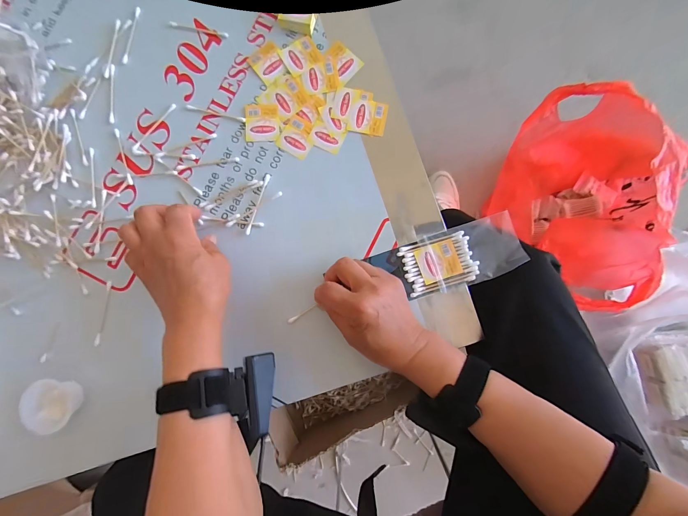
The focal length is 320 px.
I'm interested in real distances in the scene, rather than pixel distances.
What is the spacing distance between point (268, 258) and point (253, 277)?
1.08 inches

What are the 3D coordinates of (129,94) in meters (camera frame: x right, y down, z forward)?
(-0.257, -0.197, 0.384)

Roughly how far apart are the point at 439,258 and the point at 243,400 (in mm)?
241

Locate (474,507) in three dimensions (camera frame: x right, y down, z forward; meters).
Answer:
(0.129, 0.248, 0.318)

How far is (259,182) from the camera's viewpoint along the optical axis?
1.214ft

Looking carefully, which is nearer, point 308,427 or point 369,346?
point 369,346

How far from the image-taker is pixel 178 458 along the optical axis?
23.4 cm

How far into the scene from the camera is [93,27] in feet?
1.28

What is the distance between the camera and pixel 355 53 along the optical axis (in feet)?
1.25

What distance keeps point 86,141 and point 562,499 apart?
58.1 cm

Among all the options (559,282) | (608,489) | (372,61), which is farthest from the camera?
(372,61)

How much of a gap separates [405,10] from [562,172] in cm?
58.3

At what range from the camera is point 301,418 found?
2.495 ft

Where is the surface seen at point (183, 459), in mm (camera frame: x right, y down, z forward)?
(-117, 147, 234)

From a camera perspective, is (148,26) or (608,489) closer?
(608,489)

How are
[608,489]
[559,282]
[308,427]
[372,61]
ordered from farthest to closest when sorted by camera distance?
1. [308,427]
2. [372,61]
3. [559,282]
4. [608,489]

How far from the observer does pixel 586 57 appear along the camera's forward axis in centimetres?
85.8

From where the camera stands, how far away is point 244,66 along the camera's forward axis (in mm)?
383

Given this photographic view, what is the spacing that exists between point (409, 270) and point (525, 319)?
122 millimetres

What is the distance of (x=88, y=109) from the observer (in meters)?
0.38

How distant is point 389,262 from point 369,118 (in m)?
0.17

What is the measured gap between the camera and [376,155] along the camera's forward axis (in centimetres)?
37.2

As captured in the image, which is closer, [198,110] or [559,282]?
[559,282]
